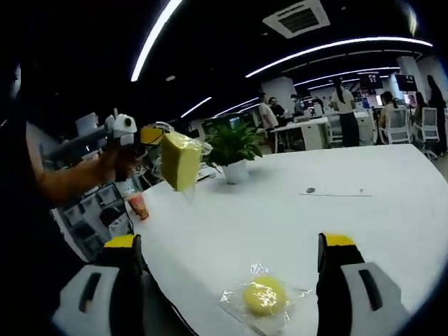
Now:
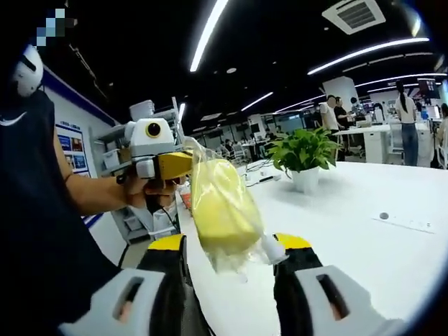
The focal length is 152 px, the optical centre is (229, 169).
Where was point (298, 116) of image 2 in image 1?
[238, 118]
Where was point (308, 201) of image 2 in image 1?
[238, 189]
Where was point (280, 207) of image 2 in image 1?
[214, 198]
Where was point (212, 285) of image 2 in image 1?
[163, 268]
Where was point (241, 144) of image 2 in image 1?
hidden
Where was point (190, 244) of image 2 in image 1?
[142, 241]
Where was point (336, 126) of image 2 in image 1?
[276, 124]
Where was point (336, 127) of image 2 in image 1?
[277, 125]
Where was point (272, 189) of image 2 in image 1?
[208, 185]
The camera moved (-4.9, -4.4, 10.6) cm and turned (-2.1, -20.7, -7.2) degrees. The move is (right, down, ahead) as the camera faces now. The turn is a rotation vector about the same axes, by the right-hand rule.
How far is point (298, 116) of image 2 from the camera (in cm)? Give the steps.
In image 1: (238, 118)
Lens distortion: too large to triangulate
Depth ≈ 497.4 cm
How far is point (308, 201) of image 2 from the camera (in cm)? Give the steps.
In image 1: (238, 189)
Lens distortion: too large to triangulate
Depth ≈ 61.1 cm
